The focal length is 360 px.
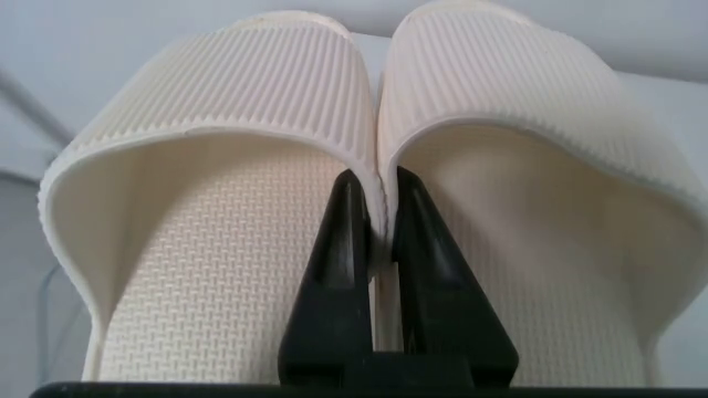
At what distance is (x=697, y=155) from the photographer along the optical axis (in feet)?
0.783

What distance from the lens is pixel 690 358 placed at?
0.188 m

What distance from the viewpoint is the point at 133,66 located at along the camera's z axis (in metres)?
0.282

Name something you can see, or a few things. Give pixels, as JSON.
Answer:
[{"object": "cream slippers", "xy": [260, 105]}]
